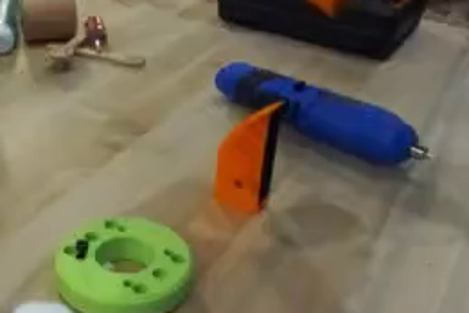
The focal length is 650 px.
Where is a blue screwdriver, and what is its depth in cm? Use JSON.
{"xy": [338, 119], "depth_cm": 56.9}
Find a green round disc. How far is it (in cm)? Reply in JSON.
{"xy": [123, 261], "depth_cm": 44.2}
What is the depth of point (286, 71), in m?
0.74
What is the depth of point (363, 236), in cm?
49.0
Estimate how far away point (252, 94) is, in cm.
62.4
